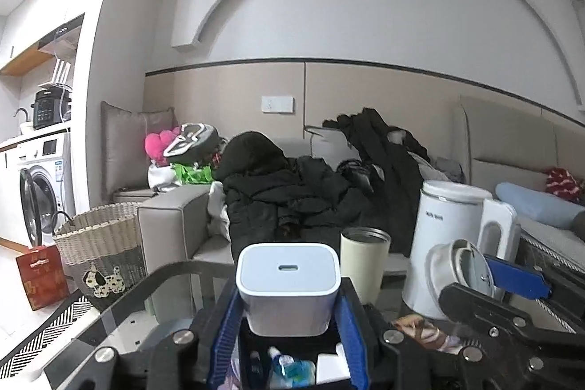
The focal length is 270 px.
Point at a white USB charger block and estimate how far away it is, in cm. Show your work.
Position in the image: (289, 287)
Edge pixels: (238, 290), (337, 290)
Size in the image = 337 - 238 = 99 px
Physical size ≈ 4.0 cm
Distance = focal length * physical size / size in the image = 270 * 4.0 / 99 = 10.9 cm
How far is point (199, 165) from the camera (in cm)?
125.7
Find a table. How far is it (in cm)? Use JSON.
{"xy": [122, 327], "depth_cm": 35.9}
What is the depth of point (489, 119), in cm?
118.8
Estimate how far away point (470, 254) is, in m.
0.15
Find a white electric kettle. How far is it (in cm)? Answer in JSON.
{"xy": [425, 237], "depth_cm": 41.4}
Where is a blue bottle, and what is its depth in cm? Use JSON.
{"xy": [286, 367], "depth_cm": 26.7}
